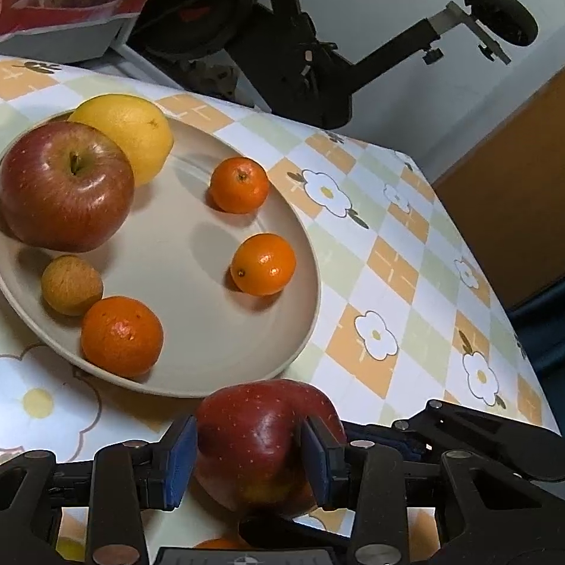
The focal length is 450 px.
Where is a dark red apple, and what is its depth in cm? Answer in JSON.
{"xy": [265, 442], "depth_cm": 14.5}
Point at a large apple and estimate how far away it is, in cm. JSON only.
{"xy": [66, 189], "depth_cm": 17.1}
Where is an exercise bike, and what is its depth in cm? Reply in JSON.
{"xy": [316, 49], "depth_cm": 86.9}
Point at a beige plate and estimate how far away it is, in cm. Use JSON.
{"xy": [197, 370], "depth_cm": 21.7}
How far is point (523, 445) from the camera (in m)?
0.181
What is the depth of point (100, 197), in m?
0.181
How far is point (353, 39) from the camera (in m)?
1.136
